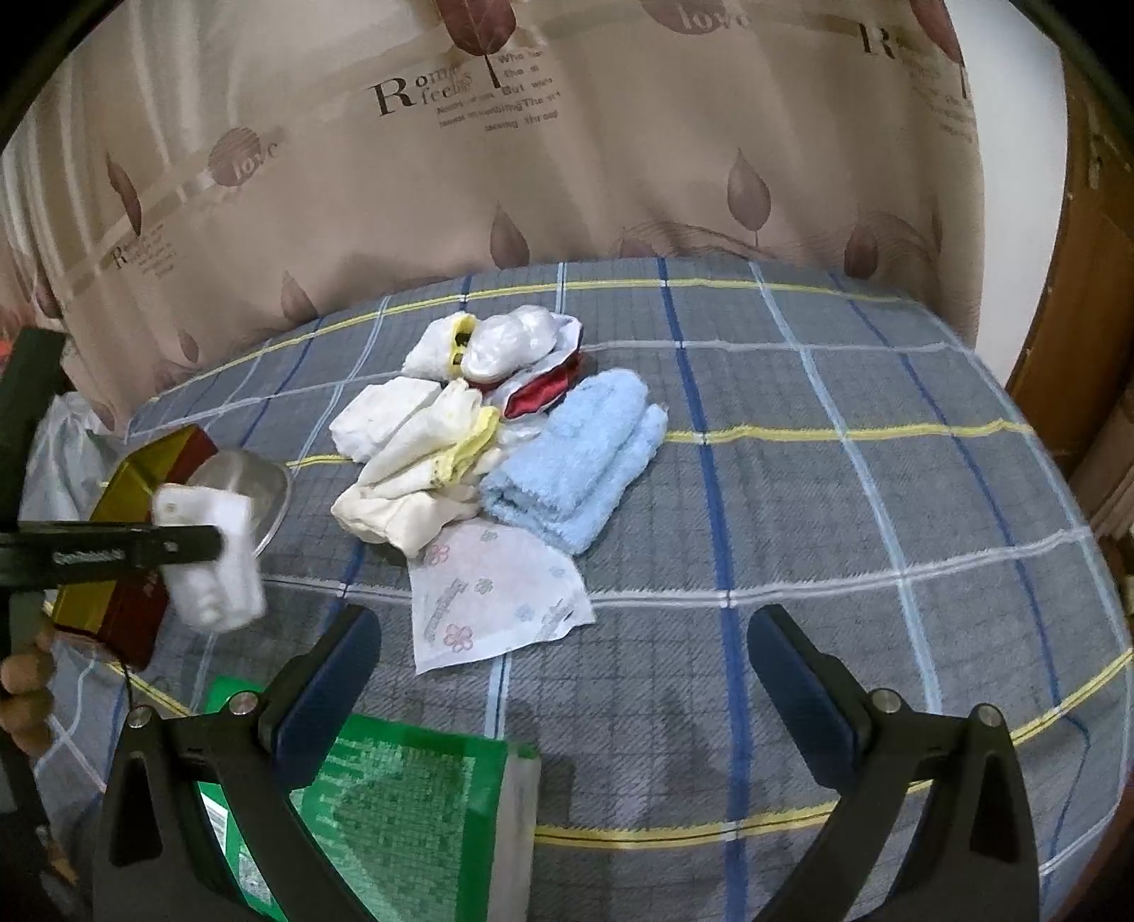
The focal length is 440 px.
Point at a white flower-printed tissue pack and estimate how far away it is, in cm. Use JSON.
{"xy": [494, 590], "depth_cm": 19.5}
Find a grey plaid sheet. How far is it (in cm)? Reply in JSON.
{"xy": [844, 469], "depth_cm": 23.2}
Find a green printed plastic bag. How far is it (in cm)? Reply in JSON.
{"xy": [423, 820], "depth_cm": 9.2}
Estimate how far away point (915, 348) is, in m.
0.296
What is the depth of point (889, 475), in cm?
22.1
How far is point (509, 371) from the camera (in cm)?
26.4
